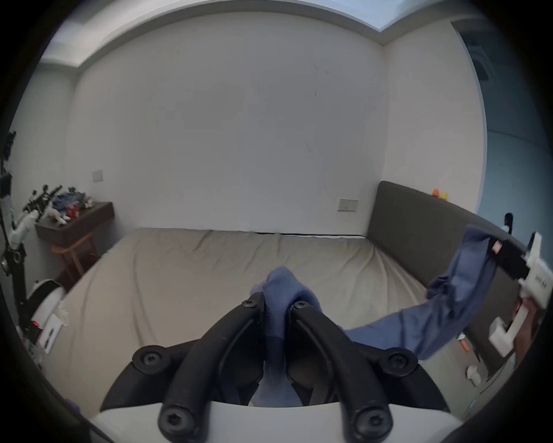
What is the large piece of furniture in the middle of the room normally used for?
Sleeping or resting
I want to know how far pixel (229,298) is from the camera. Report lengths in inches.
24.1
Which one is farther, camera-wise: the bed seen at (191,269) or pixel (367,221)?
pixel (367,221)
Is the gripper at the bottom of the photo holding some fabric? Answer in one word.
Yes
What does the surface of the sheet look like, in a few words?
Plain with wrinkles and creases
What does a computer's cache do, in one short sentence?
It keeps frequently used data close at hand so it can be accessed faster.
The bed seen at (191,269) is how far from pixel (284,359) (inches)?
31.8
